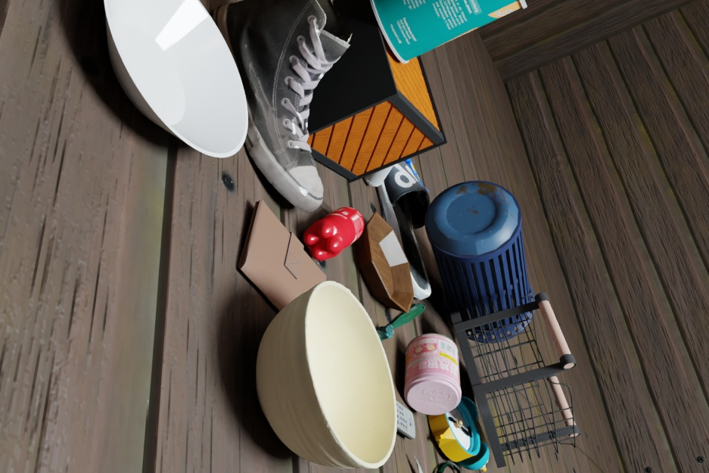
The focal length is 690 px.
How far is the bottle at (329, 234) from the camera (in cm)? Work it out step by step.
Opposite edges: (306, 249), (363, 216)
True size ≈ 7.3 cm
Size in pixels = √((363 − 306)² + (249 − 216)²) = 66 px
Distance = focal length × true size ÷ size in pixels = 690 × 7.3 ÷ 66 = 76.3 cm
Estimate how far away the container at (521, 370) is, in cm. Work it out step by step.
Opposite edges: (456, 313), (503, 467)
True size ≈ 22.6 cm
Size in pixels = √((503 − 456)² + (467 − 313)²) = 161 px
Distance = focal length × true size ÷ size in pixels = 690 × 22.6 ÷ 161 = 96.9 cm
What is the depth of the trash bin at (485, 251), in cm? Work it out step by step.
Opposite edges: (464, 181), (503, 340)
True size ≈ 23.7 cm
Size in pixels = √((503 − 464)² + (340 − 181)²) = 164 px
Distance = focal length × true size ÷ size in pixels = 690 × 23.7 ÷ 164 = 99.7 cm
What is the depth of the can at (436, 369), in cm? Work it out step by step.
Opposite edges: (432, 333), (432, 415)
True size ≈ 10.0 cm
Size in pixels = 415 − 333 = 82 px
Distance = focal length × true size ÷ size in pixels = 690 × 10.0 ÷ 82 = 84.1 cm
